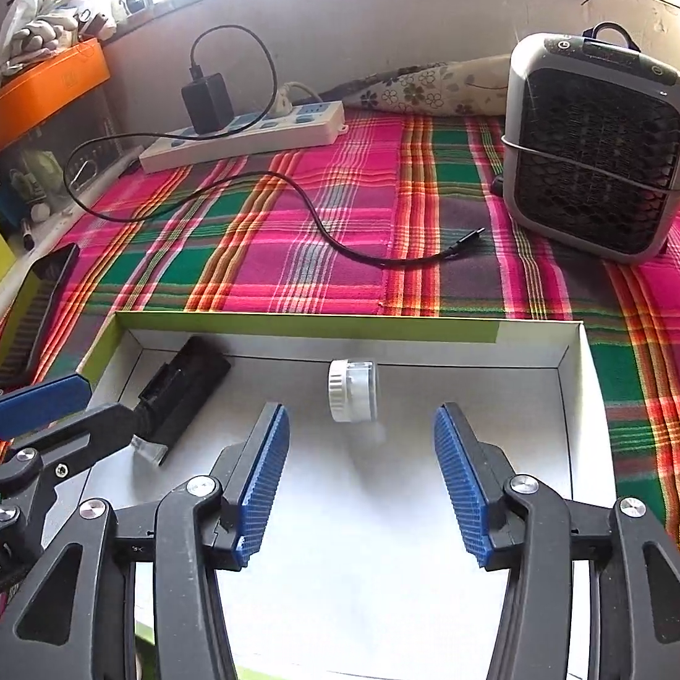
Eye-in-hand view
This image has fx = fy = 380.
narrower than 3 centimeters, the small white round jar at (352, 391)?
Yes
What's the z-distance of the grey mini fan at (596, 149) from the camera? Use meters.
~0.163 meters
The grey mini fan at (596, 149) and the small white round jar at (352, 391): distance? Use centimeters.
~18.0 centimeters
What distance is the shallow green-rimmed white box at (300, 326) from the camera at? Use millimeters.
~169 millimeters
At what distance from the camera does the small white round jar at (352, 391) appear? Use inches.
~5.9 inches
